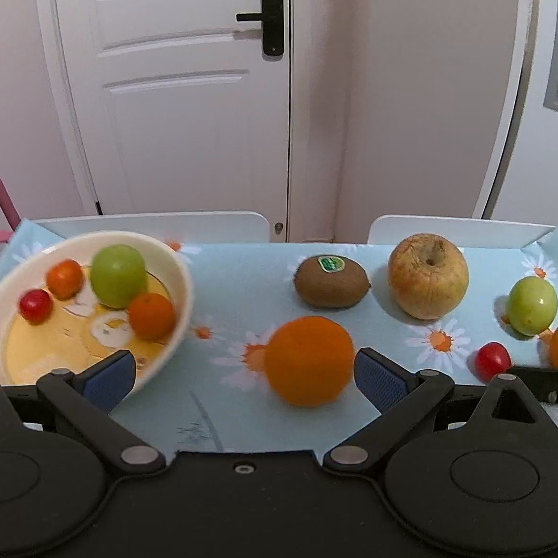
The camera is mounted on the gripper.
Prompt: If the green apple at 119,275 started tipping sideways toward the kiwi, which side of the green apple at 119,275, right or left as the camera sees it, would need a brace?
Response: Right.

Prompt: If the green apple at 119,275 and the kiwi swapped places, which one would move leftward in the picture, the kiwi or the green apple at 119,275?
Response: The kiwi.

Prompt: Hauling the cherry tomato at 35,306 over to the big yellow apple at 428,276, which side of the cherry tomato at 35,306 is the trailing side, left or right?
Response: Left.

